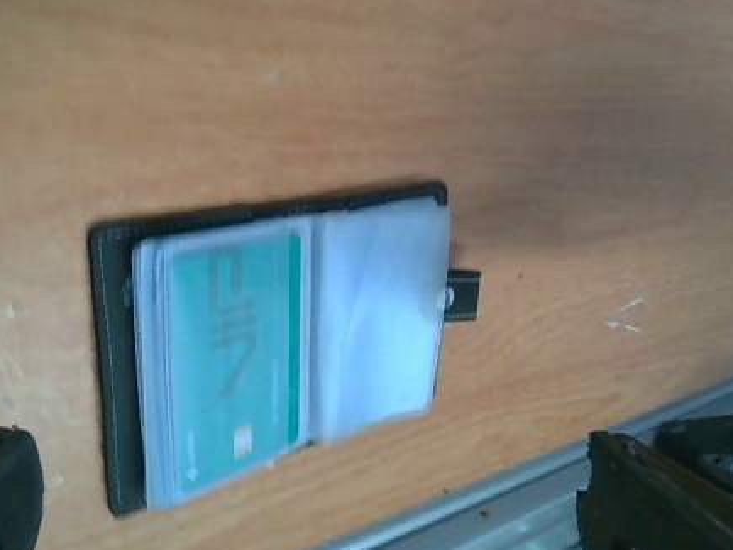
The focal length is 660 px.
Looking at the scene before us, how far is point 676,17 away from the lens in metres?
0.387

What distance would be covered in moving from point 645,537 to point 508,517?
1.102 feet

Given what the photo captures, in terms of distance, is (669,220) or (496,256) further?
(669,220)

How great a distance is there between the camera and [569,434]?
42.7cm

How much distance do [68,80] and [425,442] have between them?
0.773ft

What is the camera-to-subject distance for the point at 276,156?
0.235m

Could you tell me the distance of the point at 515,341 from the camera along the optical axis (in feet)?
1.189

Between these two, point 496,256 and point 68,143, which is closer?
point 68,143

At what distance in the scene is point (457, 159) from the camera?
0.975ft

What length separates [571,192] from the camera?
0.361 metres

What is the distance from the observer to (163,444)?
0.723ft

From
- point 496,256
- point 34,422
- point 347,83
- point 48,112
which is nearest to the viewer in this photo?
point 48,112

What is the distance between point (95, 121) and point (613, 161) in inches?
11.47

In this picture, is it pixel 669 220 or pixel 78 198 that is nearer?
pixel 78 198

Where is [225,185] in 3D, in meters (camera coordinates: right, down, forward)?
(-0.049, -0.031, 0.224)

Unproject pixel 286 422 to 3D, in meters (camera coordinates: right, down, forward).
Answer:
(-0.031, 0.056, 0.257)

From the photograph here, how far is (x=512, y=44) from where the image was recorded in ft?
0.989

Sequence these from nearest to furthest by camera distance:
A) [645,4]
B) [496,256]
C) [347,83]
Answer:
[347,83] < [496,256] < [645,4]

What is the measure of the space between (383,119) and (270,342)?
9.9cm

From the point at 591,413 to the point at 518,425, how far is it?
77 mm

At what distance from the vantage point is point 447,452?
0.348 metres

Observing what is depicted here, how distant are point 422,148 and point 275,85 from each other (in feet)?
0.257

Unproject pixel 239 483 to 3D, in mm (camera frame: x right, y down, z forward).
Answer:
(-50, 82, 263)
